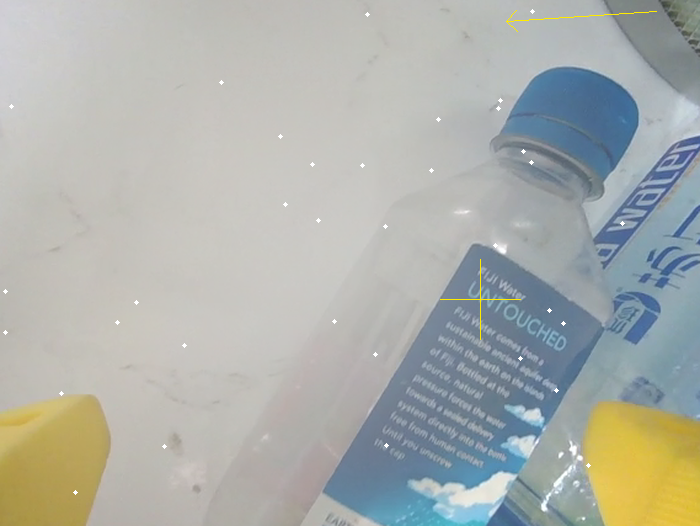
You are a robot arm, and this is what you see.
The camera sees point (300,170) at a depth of 142 mm.
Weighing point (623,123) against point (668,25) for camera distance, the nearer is point (623,123).
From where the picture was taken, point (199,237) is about 137 mm away.
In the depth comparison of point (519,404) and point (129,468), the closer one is point (519,404).
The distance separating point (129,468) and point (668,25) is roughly 211 mm.
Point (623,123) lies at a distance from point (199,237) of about 114 mm.
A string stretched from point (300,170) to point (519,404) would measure 86 mm.
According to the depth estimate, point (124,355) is 135 mm from the camera.
